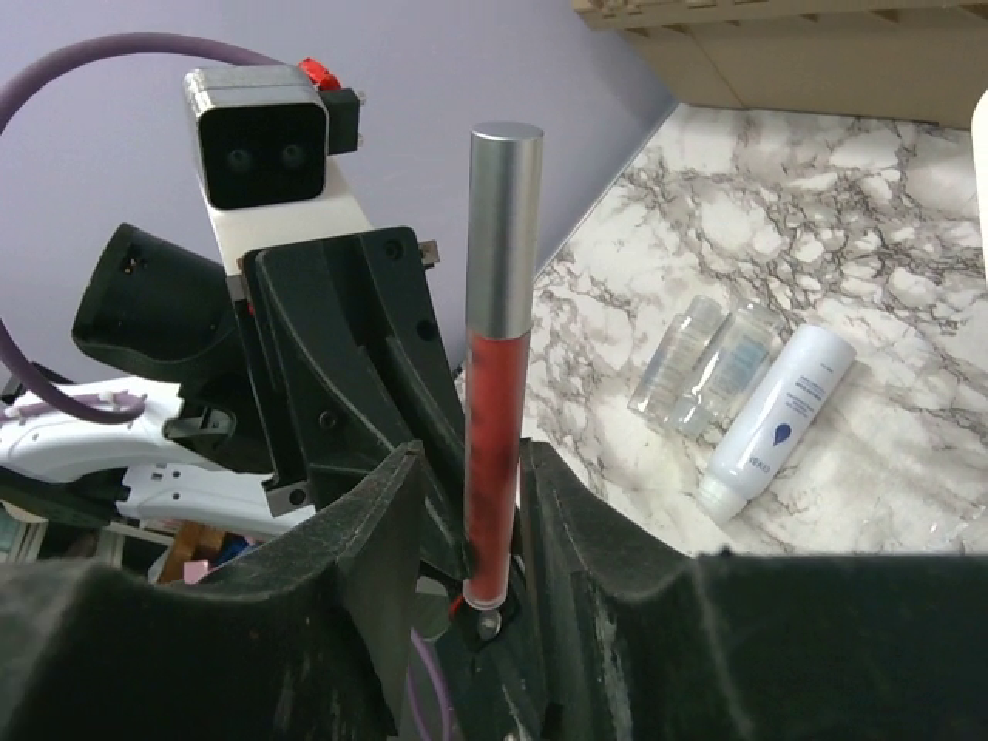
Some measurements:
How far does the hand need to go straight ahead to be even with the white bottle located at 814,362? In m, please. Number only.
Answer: 0.196
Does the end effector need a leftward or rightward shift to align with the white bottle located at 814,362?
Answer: right
